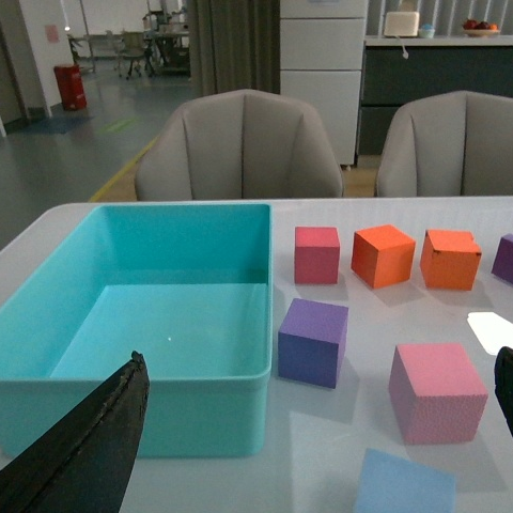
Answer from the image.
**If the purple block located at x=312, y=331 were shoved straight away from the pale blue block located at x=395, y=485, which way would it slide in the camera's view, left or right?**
left

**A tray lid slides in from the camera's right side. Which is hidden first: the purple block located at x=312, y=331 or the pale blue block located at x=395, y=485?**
the pale blue block

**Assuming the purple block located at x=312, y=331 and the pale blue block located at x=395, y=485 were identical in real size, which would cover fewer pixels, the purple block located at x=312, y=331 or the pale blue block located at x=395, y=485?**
the purple block

